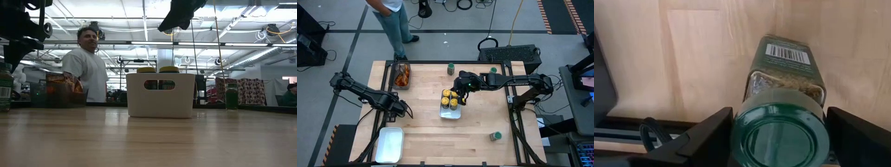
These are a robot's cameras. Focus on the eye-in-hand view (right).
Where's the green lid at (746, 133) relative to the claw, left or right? left
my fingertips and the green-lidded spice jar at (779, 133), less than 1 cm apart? no
